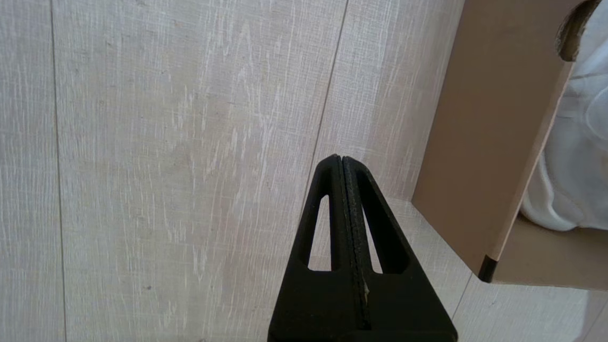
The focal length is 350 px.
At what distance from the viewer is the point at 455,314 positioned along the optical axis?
0.396 m

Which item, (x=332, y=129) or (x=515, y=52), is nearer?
(x=515, y=52)

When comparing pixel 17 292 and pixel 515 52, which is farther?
pixel 17 292

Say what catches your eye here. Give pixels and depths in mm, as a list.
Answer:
- box (497,119): 229 mm

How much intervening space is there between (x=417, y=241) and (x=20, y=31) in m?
0.379

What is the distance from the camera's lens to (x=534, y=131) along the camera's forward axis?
0.642ft

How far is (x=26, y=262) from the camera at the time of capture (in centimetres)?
30.8

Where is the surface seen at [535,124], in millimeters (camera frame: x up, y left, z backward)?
(27, -134, -195)

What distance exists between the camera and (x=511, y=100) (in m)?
0.217

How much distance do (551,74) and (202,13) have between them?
0.770 ft

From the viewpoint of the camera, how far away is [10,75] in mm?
260

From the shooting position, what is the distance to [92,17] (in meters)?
0.255

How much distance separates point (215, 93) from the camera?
283mm

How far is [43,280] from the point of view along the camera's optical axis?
316 mm

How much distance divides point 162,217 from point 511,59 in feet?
0.980

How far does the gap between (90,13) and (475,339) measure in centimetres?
51.3

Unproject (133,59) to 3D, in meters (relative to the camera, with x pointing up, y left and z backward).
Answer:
(0.085, 0.130, -0.267)

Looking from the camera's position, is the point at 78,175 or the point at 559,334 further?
the point at 559,334
